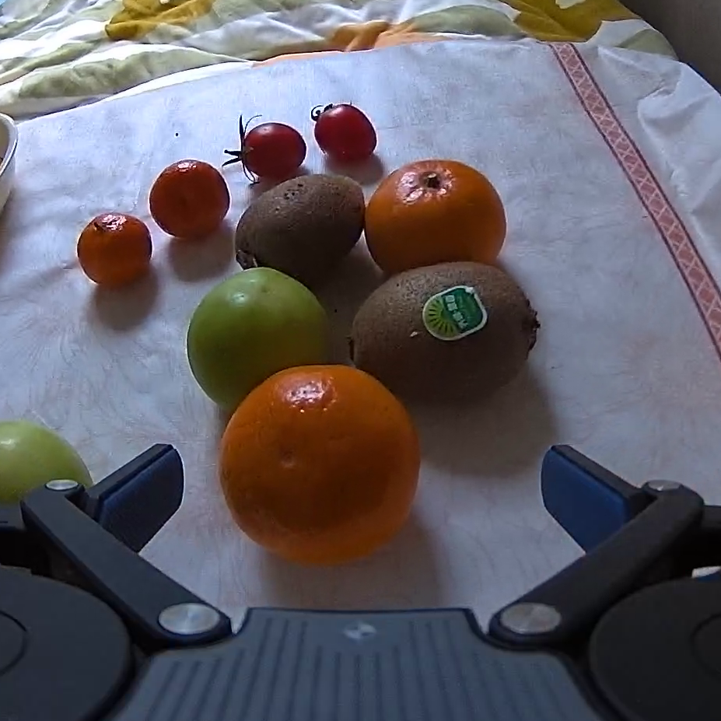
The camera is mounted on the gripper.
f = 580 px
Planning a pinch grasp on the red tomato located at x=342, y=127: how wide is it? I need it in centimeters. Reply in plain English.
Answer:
The red tomato located at x=342, y=127 is roughly 3.2 cm across.
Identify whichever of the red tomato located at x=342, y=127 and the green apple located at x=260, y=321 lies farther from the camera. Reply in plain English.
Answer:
As for the red tomato located at x=342, y=127 and the green apple located at x=260, y=321, the farther away is the red tomato.
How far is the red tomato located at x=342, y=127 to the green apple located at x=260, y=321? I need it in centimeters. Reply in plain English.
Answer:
Between the red tomato located at x=342, y=127 and the green apple located at x=260, y=321, the distance is 14.7 cm.
